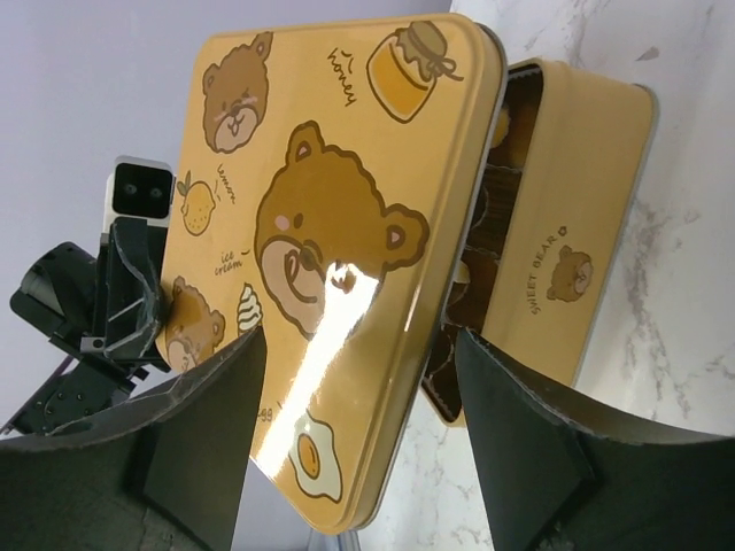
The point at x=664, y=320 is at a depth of 18.1 cm.
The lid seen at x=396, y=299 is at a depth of 13.3 cm.
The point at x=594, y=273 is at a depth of 20.9 cm.
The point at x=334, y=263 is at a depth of 15.1 cm.
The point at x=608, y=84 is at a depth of 19.2 cm.
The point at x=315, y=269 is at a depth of 15.7 cm.
